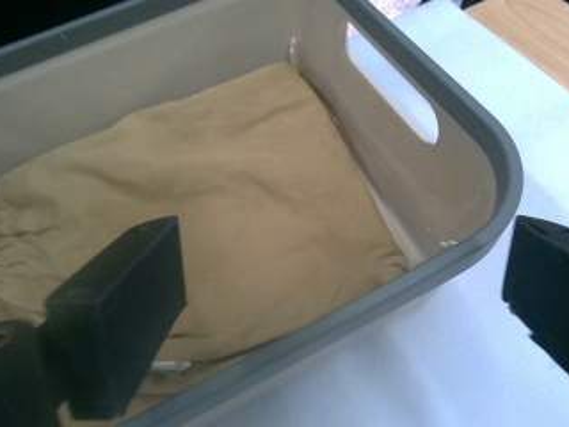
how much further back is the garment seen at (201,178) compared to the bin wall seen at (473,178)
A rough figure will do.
The garment seen at (201,178) is farther by 7 centimetres.
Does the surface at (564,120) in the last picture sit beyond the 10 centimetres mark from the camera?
yep
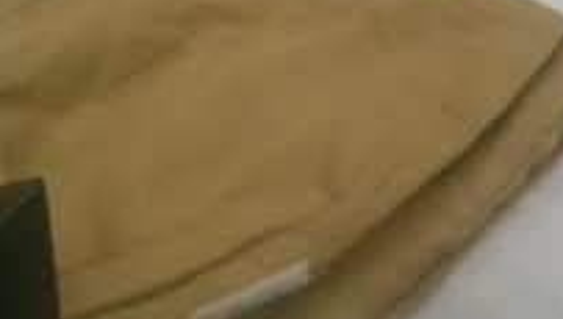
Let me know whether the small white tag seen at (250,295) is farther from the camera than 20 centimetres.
nope
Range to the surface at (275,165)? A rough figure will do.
16 centimetres, roughly.
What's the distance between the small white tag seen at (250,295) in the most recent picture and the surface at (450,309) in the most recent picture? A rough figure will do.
Just about 5 centimetres.
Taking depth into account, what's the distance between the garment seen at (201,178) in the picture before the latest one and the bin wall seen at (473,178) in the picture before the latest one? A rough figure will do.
About 13 centimetres, straight-line.
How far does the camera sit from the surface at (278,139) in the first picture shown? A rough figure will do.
Looks like 22 centimetres.
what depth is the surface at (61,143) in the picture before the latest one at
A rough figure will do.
Estimated at 23 centimetres.
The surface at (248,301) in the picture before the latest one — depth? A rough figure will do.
18 centimetres or so.
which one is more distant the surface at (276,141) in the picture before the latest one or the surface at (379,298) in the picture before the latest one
That would be the surface at (276,141) in the picture before the latest one.
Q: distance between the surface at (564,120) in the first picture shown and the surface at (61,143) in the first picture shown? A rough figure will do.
It's about 31 centimetres.
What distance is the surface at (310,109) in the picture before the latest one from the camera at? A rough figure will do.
The depth is 23 centimetres.
